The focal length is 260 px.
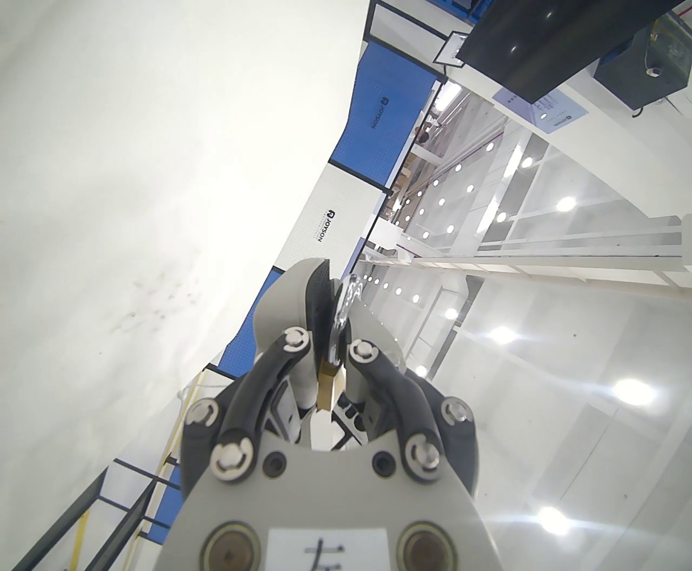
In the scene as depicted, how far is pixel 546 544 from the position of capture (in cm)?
326.1

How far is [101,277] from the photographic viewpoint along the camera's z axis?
11.7cm

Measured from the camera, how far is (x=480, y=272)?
5566 millimetres

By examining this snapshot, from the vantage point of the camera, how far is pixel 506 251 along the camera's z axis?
4867mm

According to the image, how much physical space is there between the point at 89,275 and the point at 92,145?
2.27 inches

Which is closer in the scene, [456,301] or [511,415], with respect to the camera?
[511,415]

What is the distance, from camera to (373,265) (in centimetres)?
837.7

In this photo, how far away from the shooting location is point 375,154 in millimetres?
2821

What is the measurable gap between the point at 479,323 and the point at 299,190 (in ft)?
19.041

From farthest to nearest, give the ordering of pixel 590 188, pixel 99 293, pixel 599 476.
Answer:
pixel 590 188 → pixel 599 476 → pixel 99 293

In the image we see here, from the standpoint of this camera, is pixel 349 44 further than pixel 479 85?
No

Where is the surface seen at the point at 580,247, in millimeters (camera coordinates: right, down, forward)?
(3744, -578, 3765)

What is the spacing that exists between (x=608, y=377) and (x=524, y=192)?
11.227ft

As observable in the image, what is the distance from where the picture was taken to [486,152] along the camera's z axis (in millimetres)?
5766

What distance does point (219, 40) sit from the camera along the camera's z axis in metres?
0.111

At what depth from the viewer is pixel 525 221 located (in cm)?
467.8

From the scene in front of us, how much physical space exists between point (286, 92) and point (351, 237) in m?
2.761

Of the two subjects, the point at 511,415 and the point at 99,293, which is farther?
the point at 511,415

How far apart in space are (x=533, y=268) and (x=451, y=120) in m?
4.806

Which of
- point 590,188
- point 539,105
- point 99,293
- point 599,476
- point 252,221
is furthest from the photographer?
point 590,188

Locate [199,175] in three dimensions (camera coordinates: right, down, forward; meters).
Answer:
(-0.082, -0.066, 0.153)

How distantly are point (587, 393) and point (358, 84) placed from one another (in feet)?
16.842

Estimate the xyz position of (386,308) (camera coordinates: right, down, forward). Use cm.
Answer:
(152.9, 69.6, 795.7)
